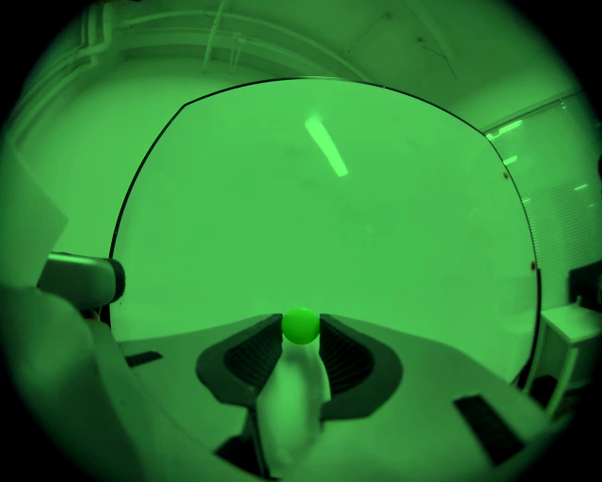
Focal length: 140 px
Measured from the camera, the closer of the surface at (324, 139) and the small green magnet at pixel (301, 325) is the small green magnet at pixel (301, 325).
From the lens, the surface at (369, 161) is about 170 millimeters away.
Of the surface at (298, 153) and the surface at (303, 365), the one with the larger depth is the surface at (298, 153).
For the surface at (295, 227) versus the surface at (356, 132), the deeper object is the surface at (356, 132).
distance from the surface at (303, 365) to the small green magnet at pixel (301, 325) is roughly 62 millimeters
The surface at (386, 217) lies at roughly 148 millimeters from the camera.
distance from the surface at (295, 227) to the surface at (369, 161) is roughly 140 millimeters
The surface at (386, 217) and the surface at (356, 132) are 154 millimeters apart.
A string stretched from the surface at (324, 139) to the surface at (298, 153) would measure 50 millimeters.
